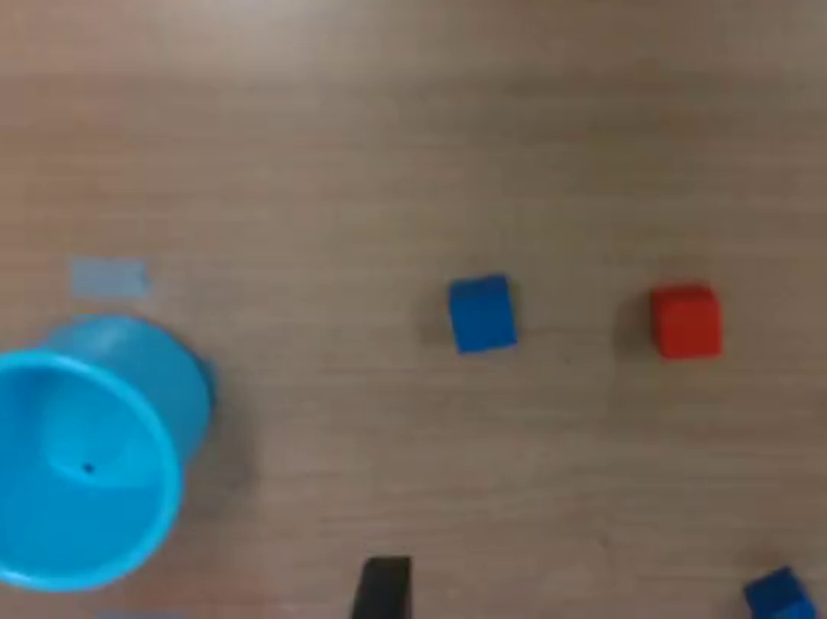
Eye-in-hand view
Operator: Find the distance between the blue cup at 99,500 and the camera. Roughly is fine. Answer in a sentence.
Robot: I'd say 41 cm.
Operator: Looking at the picture, what's the actual width of the small red cube at 687,313? Roughly is fine. Tell me briefly.
Robot: Something like 3 cm.
Operator: Distance of the small red cube at 687,313 from the lens? Roughly is fine. Tell me briefly.
Robot: Depth: 39 cm.
Operator: What is the true 3D distance from the blue cup at 99,500 to the small red cube at 687,313? Roughly is fine. Answer in a sentence.
Robot: That's roughly 27 cm.
